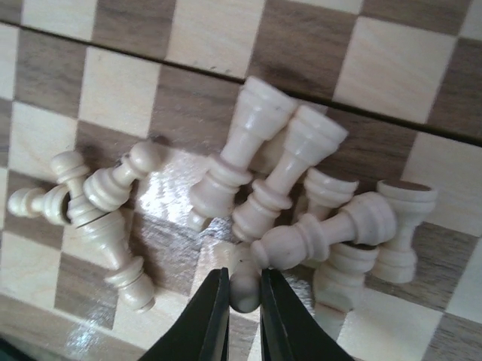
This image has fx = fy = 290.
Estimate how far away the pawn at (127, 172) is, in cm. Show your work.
Real size ≈ 3.0 cm
Opposite edges: (91, 202), (156, 149)
Size in the image = √((156 - 91)² + (202 - 149)²) = 84 px
Depth = focal length · real size / size in the image = 290 · 3.0 / 84 = 10.4 cm
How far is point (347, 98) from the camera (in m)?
0.098
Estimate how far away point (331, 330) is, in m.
0.104
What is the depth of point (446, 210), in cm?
9.8
